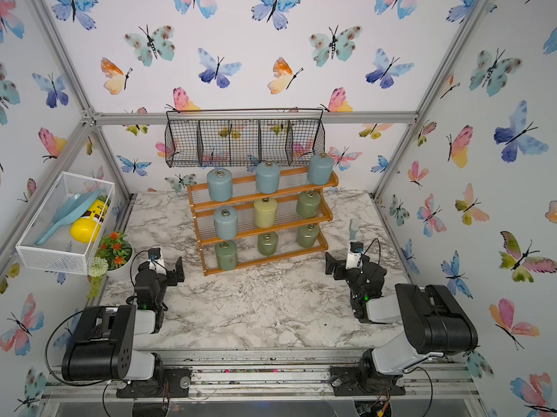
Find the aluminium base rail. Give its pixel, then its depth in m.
(214, 373), 0.781 m
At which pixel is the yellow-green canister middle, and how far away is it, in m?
(265, 209), 0.867 m
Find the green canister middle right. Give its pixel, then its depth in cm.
(307, 203), 91.0 cm
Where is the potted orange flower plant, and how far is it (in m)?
(114, 259), 0.864 m
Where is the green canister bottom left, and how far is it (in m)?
(226, 250), 0.923 m
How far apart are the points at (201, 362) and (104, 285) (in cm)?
46.1
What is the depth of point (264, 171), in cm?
80.5
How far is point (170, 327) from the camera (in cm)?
86.1
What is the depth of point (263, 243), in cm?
97.2
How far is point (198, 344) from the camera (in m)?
0.829
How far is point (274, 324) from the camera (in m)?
0.866
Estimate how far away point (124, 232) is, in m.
1.112
